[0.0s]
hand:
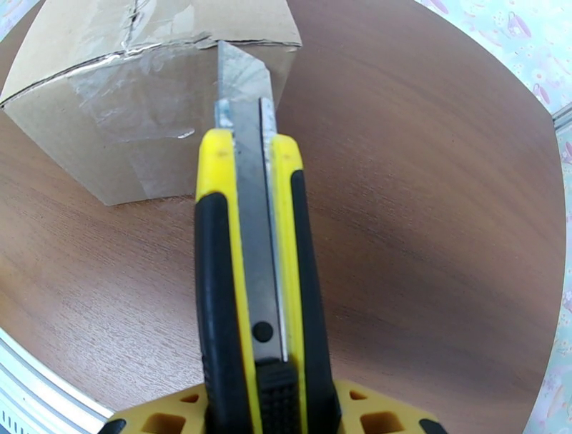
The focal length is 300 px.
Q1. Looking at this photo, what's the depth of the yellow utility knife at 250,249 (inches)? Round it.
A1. 3 inches.

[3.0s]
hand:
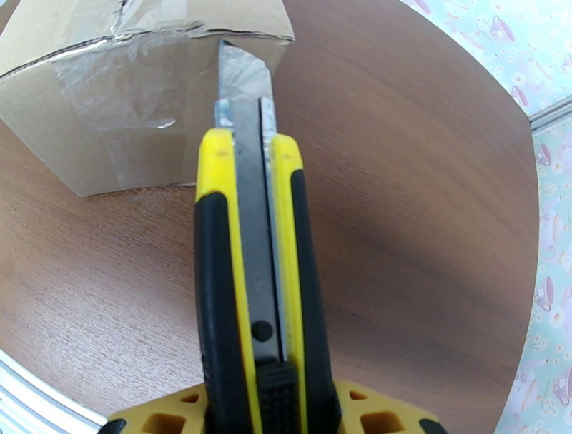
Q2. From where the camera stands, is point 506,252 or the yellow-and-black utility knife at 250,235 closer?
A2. The yellow-and-black utility knife at 250,235.

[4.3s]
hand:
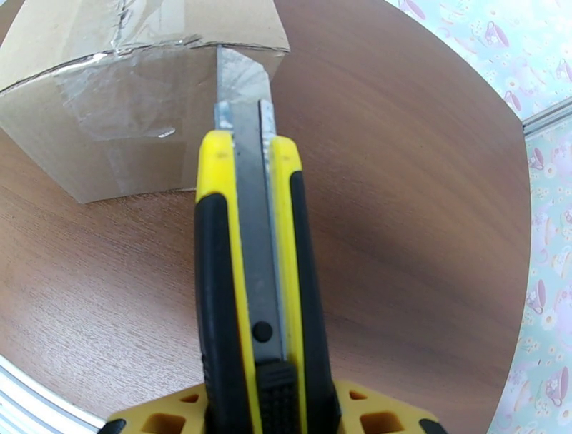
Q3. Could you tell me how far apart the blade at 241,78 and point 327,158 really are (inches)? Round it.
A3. 8 inches.

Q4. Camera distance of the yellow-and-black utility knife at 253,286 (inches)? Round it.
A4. 3 inches.

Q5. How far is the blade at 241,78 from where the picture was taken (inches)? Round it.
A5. 3 inches.

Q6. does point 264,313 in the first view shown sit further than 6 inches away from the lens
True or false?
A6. False.

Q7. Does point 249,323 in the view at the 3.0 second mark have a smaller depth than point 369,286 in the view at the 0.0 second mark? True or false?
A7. True.

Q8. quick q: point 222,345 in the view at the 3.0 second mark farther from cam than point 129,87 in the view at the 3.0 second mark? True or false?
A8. False.

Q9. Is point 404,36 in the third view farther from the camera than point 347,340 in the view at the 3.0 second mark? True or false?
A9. True.

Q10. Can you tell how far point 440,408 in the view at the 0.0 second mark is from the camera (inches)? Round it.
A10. 9 inches.

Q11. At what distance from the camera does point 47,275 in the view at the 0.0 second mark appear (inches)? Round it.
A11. 8 inches.

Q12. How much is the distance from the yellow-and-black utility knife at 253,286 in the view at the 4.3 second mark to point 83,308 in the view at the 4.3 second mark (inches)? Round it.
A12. 8 inches.

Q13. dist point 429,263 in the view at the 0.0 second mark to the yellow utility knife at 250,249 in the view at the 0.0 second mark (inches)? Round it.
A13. 9 inches.

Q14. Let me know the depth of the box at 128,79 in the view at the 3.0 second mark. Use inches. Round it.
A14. 4 inches.

